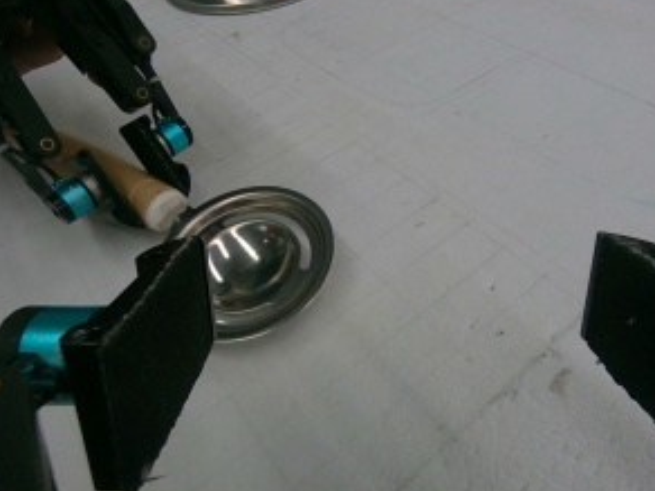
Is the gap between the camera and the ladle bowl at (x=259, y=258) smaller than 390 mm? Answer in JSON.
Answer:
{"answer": true}
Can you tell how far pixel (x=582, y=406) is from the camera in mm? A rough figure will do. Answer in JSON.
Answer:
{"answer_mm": 150}
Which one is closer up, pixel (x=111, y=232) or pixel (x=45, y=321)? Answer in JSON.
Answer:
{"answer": "pixel (x=45, y=321)"}
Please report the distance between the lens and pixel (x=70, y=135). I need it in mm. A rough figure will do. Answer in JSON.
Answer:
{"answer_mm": 261}
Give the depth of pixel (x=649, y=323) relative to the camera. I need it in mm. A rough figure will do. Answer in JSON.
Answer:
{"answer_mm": 80}
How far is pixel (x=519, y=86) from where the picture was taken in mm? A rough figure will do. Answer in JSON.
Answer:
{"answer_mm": 267}
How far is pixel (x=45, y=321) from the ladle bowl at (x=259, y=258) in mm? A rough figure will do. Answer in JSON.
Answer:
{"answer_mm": 118}
